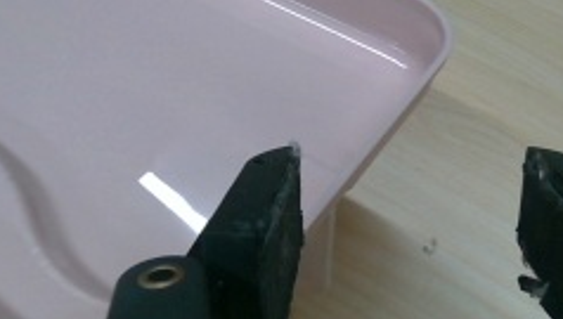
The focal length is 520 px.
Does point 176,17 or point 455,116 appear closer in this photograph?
point 176,17

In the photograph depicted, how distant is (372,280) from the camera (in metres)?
0.230

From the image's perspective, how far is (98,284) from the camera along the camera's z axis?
0.164m

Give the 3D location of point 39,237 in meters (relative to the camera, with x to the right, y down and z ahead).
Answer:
(-0.075, 0.024, 0.175)

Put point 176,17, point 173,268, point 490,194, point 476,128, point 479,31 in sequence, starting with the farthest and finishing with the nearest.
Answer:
point 479,31 > point 476,128 > point 490,194 > point 176,17 > point 173,268

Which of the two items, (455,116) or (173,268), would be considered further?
(455,116)

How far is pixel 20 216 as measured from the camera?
17.9cm

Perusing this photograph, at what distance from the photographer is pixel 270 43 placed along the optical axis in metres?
0.204

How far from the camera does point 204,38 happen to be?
21.0cm

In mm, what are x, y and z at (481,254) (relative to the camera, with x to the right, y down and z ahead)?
(92, 44, 227)

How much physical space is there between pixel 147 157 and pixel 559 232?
0.142m

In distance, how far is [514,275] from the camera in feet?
0.723

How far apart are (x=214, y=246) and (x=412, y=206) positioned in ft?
0.613

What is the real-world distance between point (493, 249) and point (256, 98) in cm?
13.0

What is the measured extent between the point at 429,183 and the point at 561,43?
0.128 meters

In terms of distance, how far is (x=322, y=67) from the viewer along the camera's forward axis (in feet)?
0.639

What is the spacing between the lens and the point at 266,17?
0.211 m

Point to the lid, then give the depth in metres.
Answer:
(102, 46), 0.212 metres
